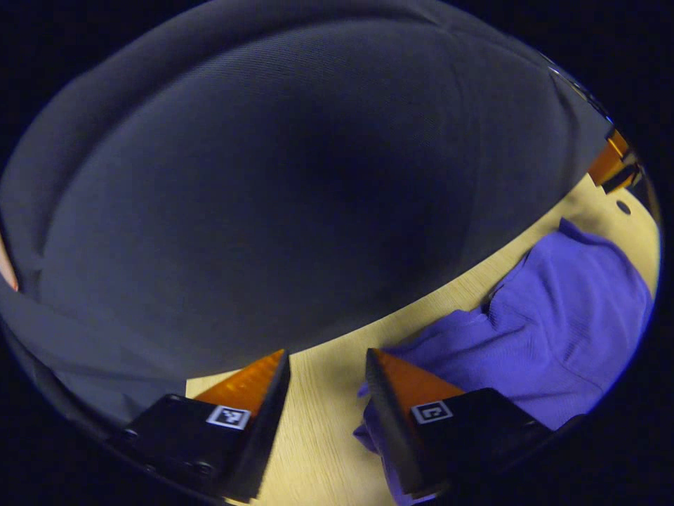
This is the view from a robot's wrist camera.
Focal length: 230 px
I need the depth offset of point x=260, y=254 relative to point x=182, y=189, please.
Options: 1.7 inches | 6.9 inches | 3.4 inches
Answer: 1.7 inches
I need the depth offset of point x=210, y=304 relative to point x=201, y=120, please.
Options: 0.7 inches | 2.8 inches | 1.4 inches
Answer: 2.8 inches
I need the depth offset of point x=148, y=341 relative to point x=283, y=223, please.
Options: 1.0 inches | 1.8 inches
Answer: 1.0 inches
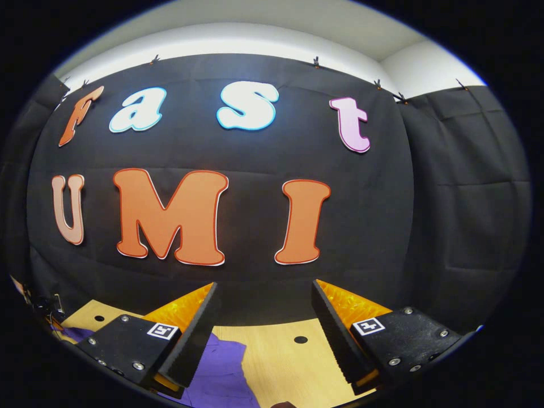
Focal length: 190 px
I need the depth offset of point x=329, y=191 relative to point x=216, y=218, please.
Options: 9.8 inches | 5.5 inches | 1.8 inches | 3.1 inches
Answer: 3.1 inches
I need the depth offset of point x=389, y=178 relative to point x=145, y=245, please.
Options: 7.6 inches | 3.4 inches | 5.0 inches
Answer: 7.6 inches
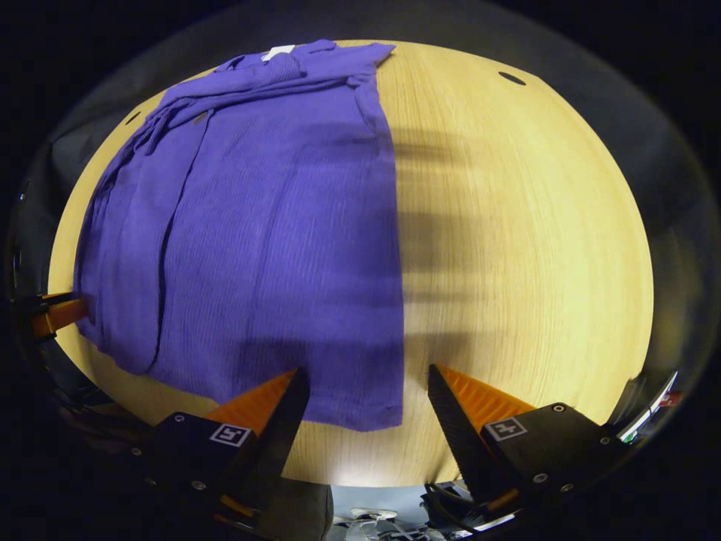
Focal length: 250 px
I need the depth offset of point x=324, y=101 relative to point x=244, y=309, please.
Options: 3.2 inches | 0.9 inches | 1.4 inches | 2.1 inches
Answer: 1.4 inches
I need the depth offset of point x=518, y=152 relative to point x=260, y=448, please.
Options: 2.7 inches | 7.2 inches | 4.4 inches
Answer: 4.4 inches
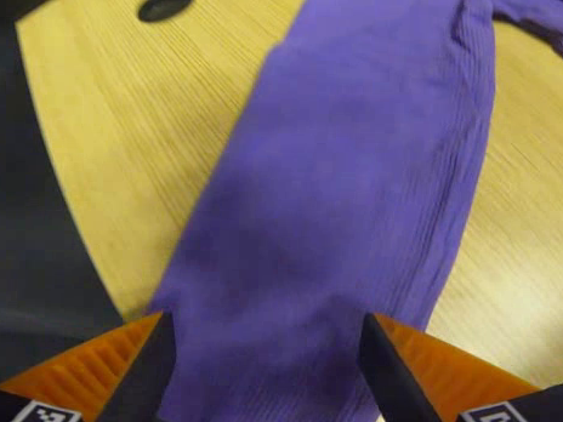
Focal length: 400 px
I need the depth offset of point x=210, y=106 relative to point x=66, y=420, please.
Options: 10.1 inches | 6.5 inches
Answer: 6.5 inches
